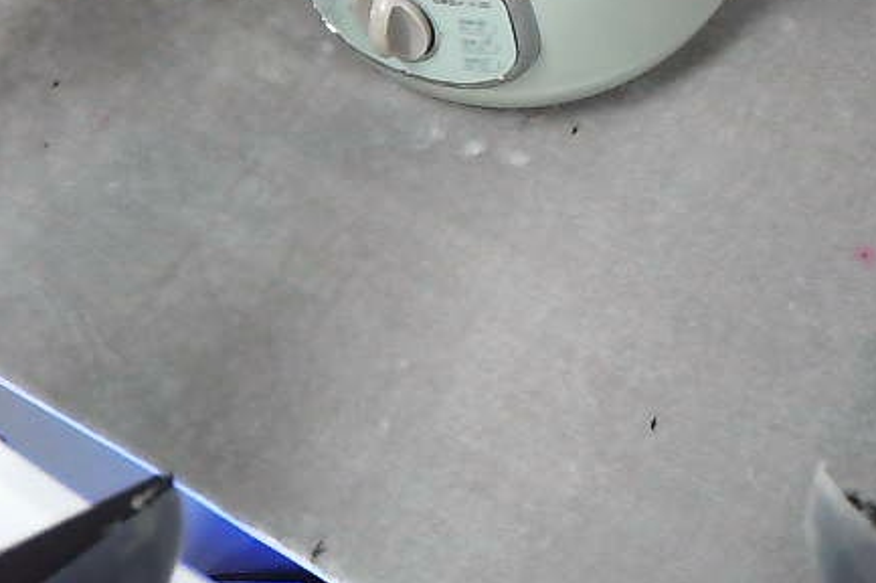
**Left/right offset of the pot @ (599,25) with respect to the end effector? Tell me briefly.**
4.0 cm right to line up with the pot @ (599,25).

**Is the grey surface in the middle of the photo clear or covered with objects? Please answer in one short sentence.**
The middle of the grey surface is clear of objects, apart from small marks or specks.

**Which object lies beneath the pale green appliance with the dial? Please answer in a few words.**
A grey surface

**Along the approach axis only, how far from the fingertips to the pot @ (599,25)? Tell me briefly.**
Approx. 32.1 cm.

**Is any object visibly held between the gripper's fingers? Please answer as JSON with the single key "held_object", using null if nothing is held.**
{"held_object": null}

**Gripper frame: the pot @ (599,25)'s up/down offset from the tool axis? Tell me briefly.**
4.8 cm up in the wrist view.

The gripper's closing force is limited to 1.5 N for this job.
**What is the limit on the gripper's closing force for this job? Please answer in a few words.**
1.5 N

